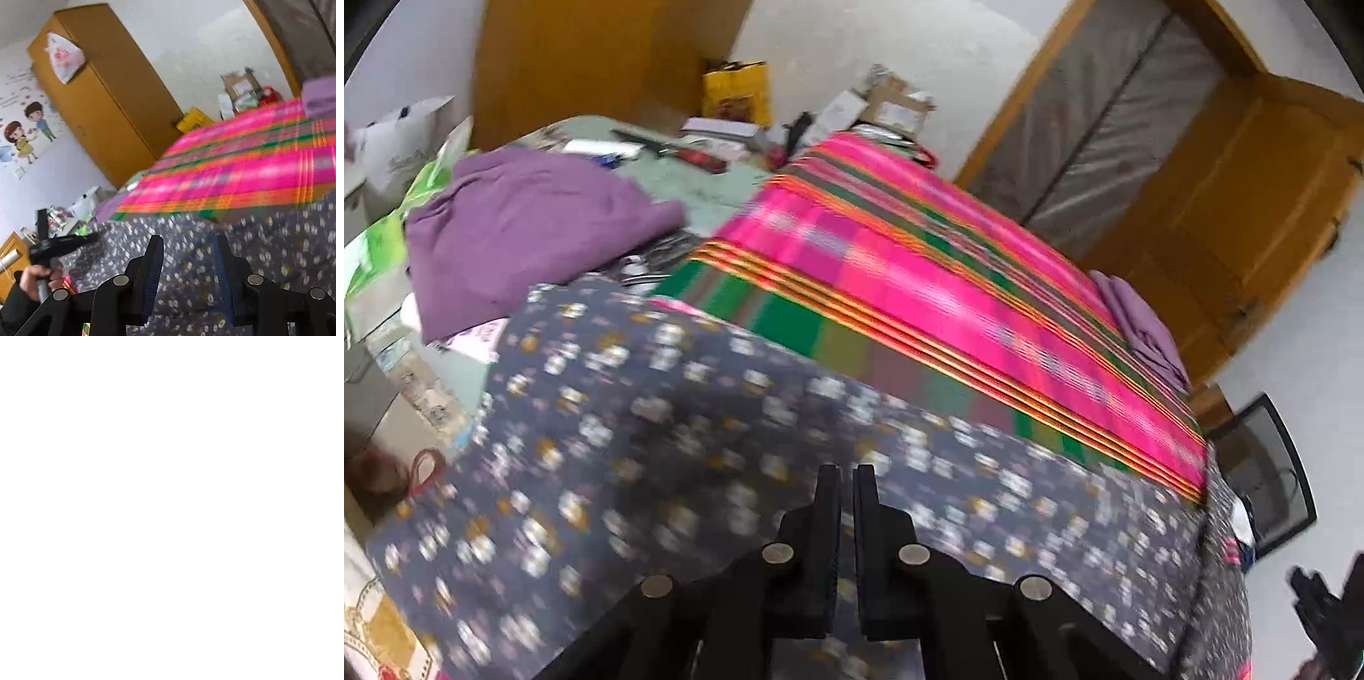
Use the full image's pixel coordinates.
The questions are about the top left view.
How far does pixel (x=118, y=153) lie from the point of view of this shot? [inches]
Roughly 62.6 in from the viewpoint.
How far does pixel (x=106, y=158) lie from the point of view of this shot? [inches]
Roughly 65.6 in from the viewpoint.
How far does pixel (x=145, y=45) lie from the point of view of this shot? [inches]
Roughly 61.7 in from the viewpoint.
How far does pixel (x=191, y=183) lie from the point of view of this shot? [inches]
Roughly 18.7 in from the viewpoint.
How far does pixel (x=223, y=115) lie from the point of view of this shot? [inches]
Roughly 57.0 in from the viewpoint.
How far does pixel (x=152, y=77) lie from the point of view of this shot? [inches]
Roughly 65.0 in from the viewpoint.
